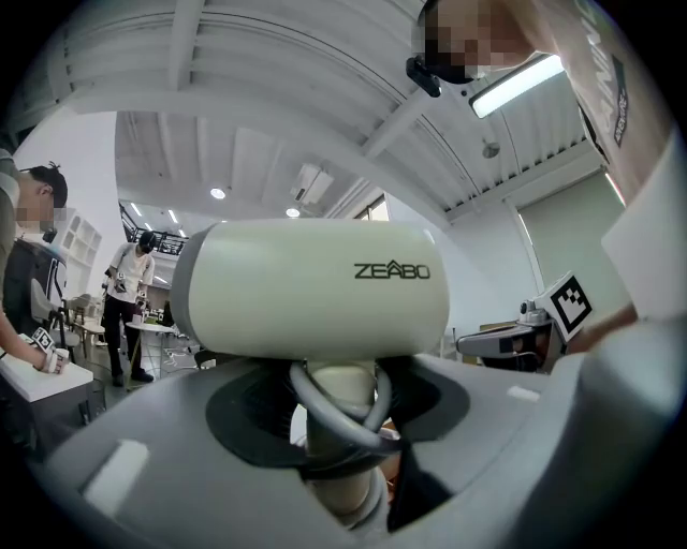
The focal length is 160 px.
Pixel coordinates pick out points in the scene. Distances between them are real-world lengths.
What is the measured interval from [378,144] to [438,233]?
2.154 meters

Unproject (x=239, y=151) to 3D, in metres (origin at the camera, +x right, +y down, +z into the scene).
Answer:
(-3.491, -4.188, 4.336)

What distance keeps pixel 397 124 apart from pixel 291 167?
528.6 centimetres

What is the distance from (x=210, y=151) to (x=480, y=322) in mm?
8738

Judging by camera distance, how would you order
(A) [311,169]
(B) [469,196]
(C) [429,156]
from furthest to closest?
1. (A) [311,169]
2. (B) [469,196]
3. (C) [429,156]

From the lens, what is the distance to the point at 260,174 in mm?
5430

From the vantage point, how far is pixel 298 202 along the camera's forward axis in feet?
21.181

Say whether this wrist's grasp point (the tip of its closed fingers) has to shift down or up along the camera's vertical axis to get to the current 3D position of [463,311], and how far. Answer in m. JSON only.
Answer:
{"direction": "down", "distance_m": 0.600}

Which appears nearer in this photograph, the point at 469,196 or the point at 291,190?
the point at 469,196

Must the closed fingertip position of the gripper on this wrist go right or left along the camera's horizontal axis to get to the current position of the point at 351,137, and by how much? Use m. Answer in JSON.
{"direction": "right", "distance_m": 0.114}

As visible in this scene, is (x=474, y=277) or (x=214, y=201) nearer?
(x=474, y=277)

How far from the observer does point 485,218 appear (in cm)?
202.9

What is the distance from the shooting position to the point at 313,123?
1177 mm

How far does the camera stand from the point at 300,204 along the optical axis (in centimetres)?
654.4

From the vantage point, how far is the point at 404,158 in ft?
5.352

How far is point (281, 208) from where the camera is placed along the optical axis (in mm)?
7164

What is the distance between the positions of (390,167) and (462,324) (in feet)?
8.377

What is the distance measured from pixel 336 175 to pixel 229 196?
190.75 inches

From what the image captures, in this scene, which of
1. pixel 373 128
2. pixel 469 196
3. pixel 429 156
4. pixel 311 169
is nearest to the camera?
pixel 373 128

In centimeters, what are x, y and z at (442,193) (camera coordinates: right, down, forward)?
(160.2, -121.8, 213.3)

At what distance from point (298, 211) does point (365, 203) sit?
276.4cm

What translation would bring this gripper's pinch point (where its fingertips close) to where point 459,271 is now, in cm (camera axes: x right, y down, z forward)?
(201.0, -4.5, 225.1)

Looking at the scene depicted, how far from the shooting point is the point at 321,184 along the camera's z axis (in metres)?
5.208

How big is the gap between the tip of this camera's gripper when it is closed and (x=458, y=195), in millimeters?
3059

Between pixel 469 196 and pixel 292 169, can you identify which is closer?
pixel 469 196

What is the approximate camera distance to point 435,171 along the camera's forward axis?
1.750 meters

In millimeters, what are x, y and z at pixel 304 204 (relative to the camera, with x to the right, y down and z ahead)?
(-1434, -2702, 6137)
